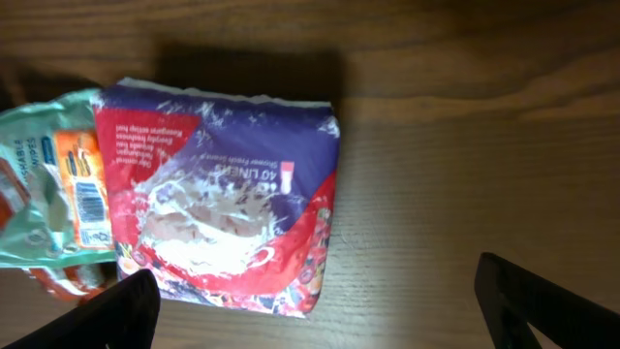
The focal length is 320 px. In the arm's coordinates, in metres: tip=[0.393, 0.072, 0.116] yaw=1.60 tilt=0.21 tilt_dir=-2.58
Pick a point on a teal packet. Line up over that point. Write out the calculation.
Teal packet: at (54, 216)
Where the gripper would land: (323, 203)
Gap right in the image ≈ -0.177 m
Gap up in the image ≈ -0.021 m
Image right, in the arm's axes = (cos(yaw), sin(yaw)) = (cos(1.60), sin(1.60)) = (-0.029, 1.000)
Image up, in the arm's axes = (-sin(yaw), cos(yaw)) = (-1.000, -0.029)
Move = gap right × image right + gap up × image up = -0.177 × (-0.029, 1.000) + (-0.021) × (-1.000, -0.029) = (0.026, -0.176) m
Goal = tip + move = (0.393, 0.072) + (0.026, -0.176) = (0.419, -0.104) m
Length of the move = √(0.026² + (-0.176)²) = 0.178 m
Lined up already (within 0.02 m)? 0.178 ≥ 0.02, so no
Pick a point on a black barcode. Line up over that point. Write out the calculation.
Black barcode: at (89, 200)
Where the gripper would land: (323, 203)
Gap right in the image ≈ -0.140 m
Gap up in the image ≈ -0.005 m
Image right, in the arm's axes = (cos(yaw), sin(yaw)) = (cos(1.60), sin(1.60)) = (-0.029, 1.000)
Image up, in the arm's axes = (-sin(yaw), cos(yaw)) = (-1.000, -0.029)
Move = gap right × image right + gap up × image up = -0.140 × (-0.029, 1.000) + (-0.005) × (-1.000, -0.029) = (0.009, -0.140) m
Goal = tip + move = (0.393, 0.072) + (0.009, -0.140) = (0.402, -0.068) m
Length of the move = √(0.009² + (-0.140)²) = 0.140 m
Lined up already (within 0.02 m)? 0.140 ≥ 0.02, so no
